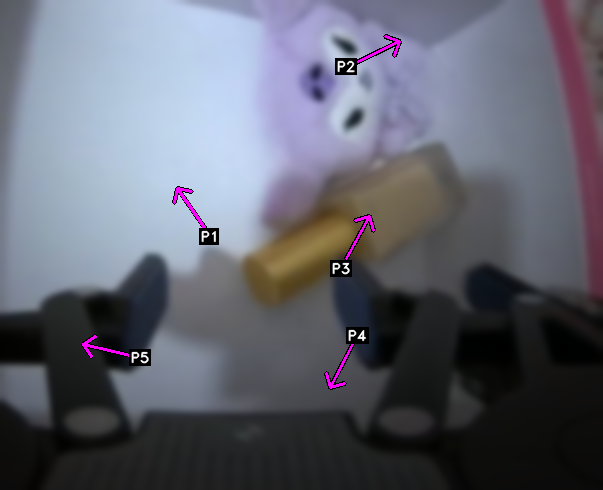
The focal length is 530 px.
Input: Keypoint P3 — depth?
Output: approx. 218 millimeters
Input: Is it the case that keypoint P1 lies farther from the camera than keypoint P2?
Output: no
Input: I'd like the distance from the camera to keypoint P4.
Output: approx. 241 millimeters
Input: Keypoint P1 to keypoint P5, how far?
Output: approx. 142 millimeters
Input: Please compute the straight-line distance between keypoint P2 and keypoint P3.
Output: approx. 103 millimeters
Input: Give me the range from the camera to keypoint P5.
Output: approx. 83 millimeters
